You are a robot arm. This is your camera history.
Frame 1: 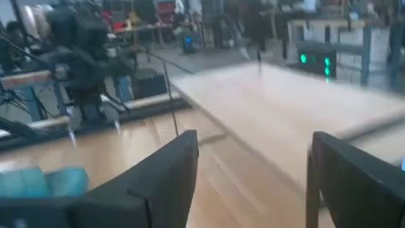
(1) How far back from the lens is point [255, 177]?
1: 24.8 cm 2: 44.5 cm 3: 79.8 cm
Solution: 2
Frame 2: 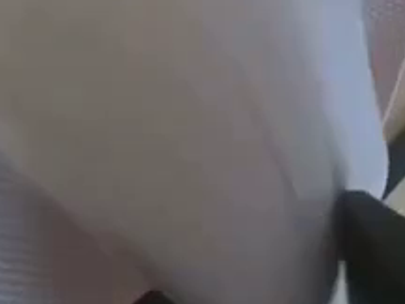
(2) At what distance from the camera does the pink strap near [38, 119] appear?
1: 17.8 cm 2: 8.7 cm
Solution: 2
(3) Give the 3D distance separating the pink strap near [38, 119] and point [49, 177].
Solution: 0.8 cm
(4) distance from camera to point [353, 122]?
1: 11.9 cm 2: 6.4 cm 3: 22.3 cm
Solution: 1
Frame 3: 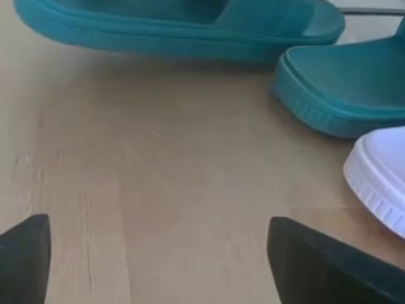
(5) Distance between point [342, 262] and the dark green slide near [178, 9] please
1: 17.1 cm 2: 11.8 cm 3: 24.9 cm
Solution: 3
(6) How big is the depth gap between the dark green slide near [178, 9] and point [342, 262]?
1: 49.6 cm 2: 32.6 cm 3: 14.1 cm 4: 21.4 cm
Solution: 4
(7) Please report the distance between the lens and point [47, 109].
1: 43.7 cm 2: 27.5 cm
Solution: 2
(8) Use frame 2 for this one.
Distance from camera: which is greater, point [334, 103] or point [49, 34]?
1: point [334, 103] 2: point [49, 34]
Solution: 1
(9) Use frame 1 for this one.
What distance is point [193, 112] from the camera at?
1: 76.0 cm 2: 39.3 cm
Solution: 1
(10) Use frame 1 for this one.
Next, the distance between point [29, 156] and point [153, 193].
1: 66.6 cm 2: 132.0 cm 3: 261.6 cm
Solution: 1
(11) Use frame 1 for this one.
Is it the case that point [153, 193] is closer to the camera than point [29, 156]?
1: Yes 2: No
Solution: 1
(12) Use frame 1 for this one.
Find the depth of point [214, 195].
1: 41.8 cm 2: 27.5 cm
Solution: 1
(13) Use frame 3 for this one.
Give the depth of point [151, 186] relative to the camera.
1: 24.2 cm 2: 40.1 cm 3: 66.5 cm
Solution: 1
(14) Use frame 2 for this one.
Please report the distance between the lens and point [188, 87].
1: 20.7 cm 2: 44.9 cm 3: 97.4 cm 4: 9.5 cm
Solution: 4
